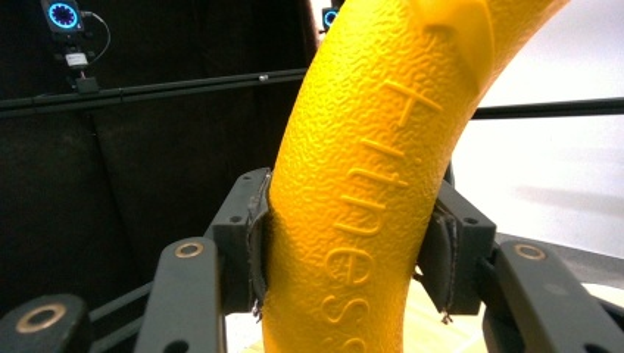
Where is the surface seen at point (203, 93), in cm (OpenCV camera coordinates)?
(-33.3, -25.7, 99.0)

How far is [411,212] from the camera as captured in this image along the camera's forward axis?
0.239 feet

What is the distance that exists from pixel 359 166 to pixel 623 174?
1.668m

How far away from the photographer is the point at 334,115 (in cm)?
6.8

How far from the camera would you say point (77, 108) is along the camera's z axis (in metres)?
0.789

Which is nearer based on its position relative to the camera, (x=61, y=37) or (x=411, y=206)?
(x=411, y=206)

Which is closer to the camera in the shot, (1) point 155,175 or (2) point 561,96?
(1) point 155,175

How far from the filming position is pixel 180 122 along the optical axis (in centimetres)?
102.1

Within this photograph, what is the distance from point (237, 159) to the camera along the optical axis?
115.5 centimetres

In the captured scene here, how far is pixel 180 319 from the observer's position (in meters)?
0.051

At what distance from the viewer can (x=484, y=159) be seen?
1.573 m

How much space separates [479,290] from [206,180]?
109.8 centimetres

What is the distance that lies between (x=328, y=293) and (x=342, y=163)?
31 mm

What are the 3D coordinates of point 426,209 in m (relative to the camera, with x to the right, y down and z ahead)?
(0.027, 0.008, 0.075)

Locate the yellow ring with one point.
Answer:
(368, 199)

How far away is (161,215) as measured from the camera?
1.027 m

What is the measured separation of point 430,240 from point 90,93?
0.956 m

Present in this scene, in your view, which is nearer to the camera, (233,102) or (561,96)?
(233,102)
